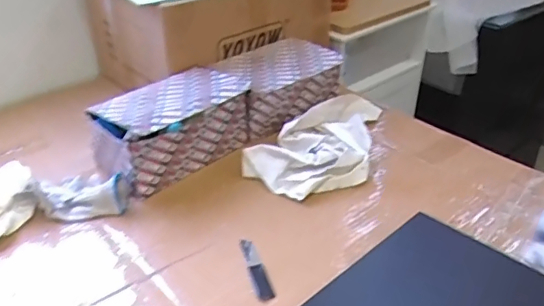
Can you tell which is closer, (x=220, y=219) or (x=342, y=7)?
(x=220, y=219)

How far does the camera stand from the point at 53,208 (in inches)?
31.10

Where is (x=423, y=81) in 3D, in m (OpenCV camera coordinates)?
(0.563, -0.263, 1.902)

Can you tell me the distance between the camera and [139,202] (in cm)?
82.1

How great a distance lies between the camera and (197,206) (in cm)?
81.2

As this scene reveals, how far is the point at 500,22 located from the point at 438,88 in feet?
0.998

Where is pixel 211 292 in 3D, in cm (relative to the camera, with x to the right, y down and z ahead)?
(-7.7, 17.8, 65.4)

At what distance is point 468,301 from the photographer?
68.3 cm

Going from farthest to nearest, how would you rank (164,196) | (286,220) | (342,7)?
(342,7) → (164,196) → (286,220)

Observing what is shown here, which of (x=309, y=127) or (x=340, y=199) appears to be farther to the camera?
(x=309, y=127)

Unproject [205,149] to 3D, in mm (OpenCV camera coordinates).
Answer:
(-115, -5, 895)

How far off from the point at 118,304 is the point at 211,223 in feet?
0.631

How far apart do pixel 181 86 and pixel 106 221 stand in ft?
0.919

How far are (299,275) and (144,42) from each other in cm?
57.7

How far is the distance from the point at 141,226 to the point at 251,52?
1.547ft

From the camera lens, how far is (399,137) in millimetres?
1006

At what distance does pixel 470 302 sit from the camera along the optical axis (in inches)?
26.83

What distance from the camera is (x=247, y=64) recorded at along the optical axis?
1.031 meters

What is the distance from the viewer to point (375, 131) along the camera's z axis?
3.376 ft

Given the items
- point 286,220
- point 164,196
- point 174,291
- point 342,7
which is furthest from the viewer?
point 342,7

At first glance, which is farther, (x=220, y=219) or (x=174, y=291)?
(x=220, y=219)

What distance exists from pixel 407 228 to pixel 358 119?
0.351m

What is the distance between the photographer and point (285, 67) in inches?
40.47
